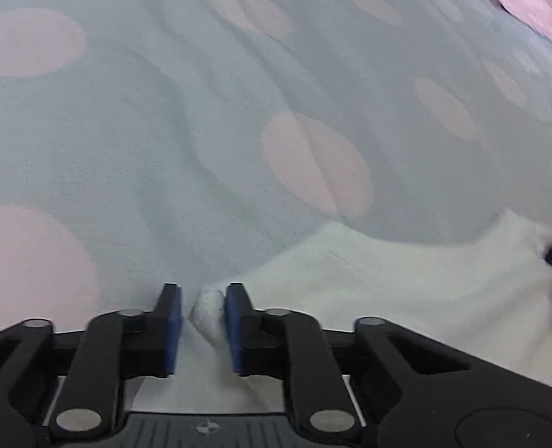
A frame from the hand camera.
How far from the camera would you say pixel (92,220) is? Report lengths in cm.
17.2cm
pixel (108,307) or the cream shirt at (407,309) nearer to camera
Pixel (108,307)
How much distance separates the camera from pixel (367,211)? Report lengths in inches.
9.5in
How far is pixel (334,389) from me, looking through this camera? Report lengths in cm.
7.2cm
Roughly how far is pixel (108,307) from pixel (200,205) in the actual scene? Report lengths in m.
0.066m
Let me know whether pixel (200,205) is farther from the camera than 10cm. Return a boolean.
True
